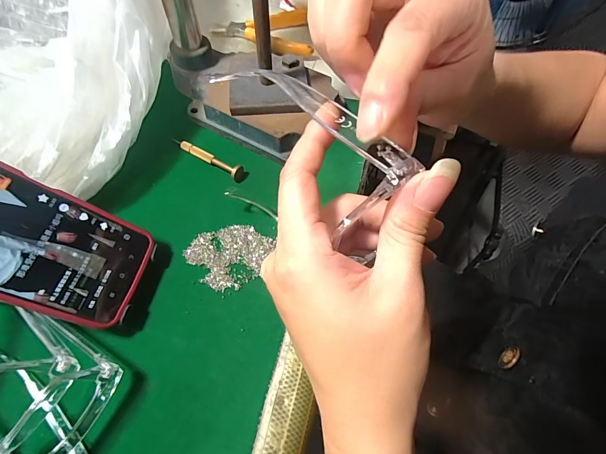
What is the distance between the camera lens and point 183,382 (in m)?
0.245

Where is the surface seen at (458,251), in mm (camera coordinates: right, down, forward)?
(528, 84, 1139)

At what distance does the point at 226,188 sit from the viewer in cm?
32.8

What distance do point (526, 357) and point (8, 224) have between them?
325 mm

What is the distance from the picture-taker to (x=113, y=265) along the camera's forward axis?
0.836 feet

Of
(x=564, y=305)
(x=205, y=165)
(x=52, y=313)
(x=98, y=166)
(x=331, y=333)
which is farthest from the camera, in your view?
(x=205, y=165)

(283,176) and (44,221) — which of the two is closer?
(283,176)

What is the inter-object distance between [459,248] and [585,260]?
1.016 metres

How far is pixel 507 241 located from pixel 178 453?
2.616ft

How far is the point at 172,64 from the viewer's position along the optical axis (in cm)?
37.4

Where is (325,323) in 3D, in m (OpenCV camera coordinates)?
(0.009, 0.037, 0.129)

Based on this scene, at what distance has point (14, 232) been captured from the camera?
22.2cm

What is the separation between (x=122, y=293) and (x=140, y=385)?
69mm

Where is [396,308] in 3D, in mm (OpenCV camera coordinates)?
(36, 31, 130)

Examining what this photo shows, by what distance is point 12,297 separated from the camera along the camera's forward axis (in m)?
0.213

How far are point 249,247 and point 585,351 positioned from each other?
0.763ft

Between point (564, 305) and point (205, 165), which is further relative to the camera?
point (205, 165)

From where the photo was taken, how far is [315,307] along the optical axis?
130 millimetres

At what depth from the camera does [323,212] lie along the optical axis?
16.5cm

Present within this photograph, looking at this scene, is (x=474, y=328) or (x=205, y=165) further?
(x=474, y=328)

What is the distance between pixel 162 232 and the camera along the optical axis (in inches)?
11.89

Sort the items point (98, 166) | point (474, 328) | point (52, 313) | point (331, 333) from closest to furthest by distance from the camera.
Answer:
point (331, 333), point (52, 313), point (98, 166), point (474, 328)

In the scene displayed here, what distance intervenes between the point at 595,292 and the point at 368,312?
135 mm
